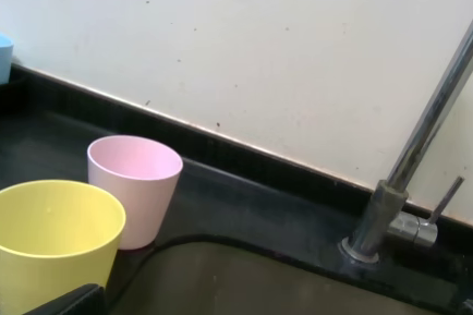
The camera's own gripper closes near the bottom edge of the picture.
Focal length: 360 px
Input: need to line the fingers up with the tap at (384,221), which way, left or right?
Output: Right, judging by the image.
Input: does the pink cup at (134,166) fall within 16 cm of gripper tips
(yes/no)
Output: no
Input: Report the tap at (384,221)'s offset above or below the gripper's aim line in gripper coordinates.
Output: The gripper's vertical error to the tap at (384,221), expressed in its own frame, is 152 mm down.
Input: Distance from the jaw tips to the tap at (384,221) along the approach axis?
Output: That'd be 274 mm.
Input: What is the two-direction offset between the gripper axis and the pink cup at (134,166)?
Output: Go 144 mm to the left and 67 mm down.
